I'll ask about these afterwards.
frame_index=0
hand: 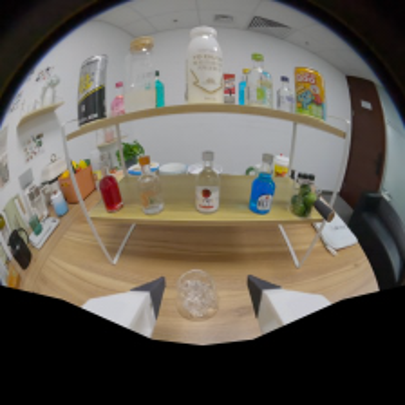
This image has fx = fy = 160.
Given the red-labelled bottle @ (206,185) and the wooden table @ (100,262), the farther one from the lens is the wooden table.
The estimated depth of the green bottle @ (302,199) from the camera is 0.231 m.
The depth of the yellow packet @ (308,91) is 0.141 m.
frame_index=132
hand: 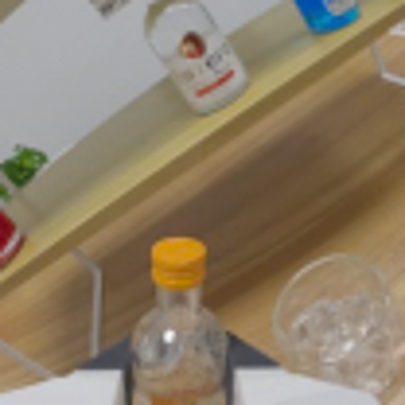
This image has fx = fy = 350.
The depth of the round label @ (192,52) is 0.165 m.
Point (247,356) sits 0.106 m from the camera.
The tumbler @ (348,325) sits 0.169 m from the camera.
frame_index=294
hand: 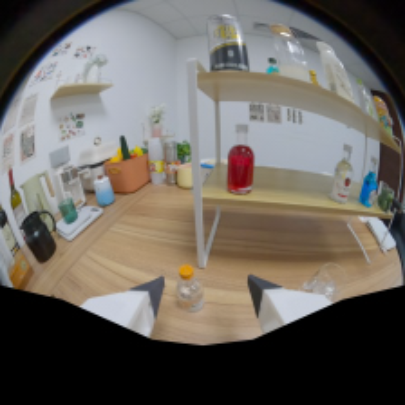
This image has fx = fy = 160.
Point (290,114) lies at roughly 1.510 m from the camera.
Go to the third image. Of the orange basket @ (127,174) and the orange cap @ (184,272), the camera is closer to the orange cap.
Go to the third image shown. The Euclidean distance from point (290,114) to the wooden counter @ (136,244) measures 2.091 m.
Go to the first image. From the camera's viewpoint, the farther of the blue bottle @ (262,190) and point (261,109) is the blue bottle @ (262,190).
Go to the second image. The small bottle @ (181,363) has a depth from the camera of 0.099 m.
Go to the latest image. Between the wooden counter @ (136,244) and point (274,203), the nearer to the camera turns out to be point (274,203).
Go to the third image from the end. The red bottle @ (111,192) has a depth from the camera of 0.252 m.
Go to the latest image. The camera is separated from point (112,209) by 0.536 m.
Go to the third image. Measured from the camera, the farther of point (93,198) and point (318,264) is point (93,198).
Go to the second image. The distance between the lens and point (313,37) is 0.192 m.
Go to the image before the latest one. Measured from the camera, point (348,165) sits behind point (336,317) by 0.154 m.
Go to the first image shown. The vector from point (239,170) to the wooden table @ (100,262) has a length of 2.038 m.
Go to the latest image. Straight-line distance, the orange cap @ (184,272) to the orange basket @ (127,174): 0.551 m.
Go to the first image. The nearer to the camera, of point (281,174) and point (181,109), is point (181,109).
